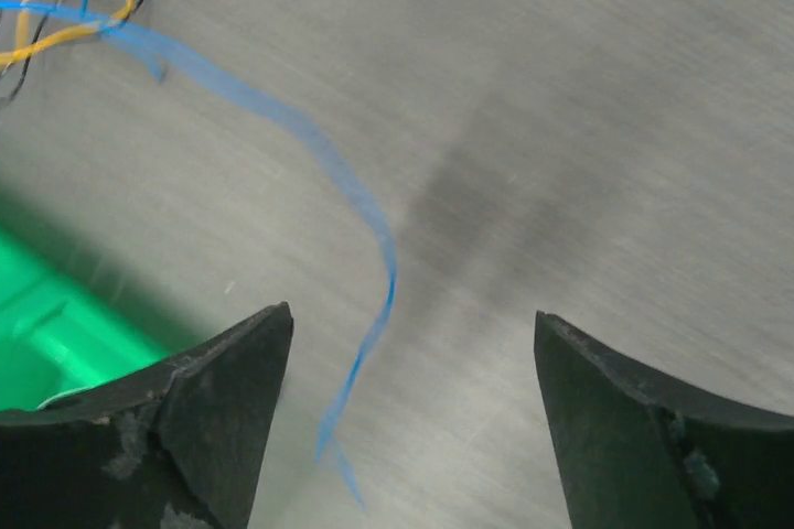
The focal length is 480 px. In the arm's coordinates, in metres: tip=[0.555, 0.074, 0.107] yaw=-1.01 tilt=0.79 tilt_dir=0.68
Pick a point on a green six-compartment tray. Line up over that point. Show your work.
Green six-compartment tray: pixel (41, 344)
Going straight down, the gripper lands at: (434, 283)
Error right in the picture ≈ -0.180 m
Error up in the picture ≈ -0.027 m
Picture right, in the arm's axes = (cos(yaw), sin(yaw)) = (cos(-1.01), sin(-1.01)) = (0.532, -0.847)
Picture up, in the arm's axes = (-sin(yaw), cos(yaw)) = (0.847, 0.532)
Move = error right × picture right + error up × picture up = -0.180 × (0.532, -0.847) + (-0.027) × (0.847, 0.532) = (-0.119, 0.138) m
Target = tip + move = (0.555, 0.074) + (-0.119, 0.138) = (0.436, 0.212) m
Length of the move = √((-0.119)² + 0.138²) = 0.182 m
Lined up before the move (within 0.02 m)? 0.182 ≥ 0.02, so no
